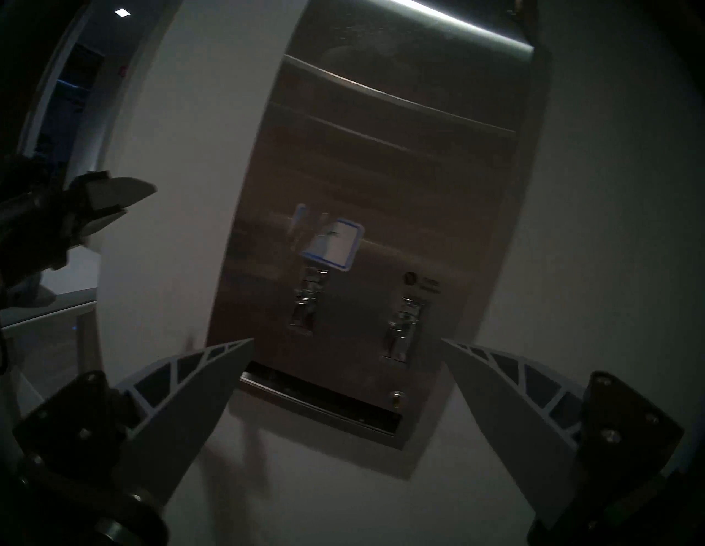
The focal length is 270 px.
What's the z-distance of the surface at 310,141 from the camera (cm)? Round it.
31
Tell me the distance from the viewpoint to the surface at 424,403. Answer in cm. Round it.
33
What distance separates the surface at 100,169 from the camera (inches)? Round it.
28
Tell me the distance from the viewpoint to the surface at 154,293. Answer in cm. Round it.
42
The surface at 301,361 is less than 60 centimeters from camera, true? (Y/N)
Y.
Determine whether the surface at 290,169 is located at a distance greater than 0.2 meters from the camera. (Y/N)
Y.
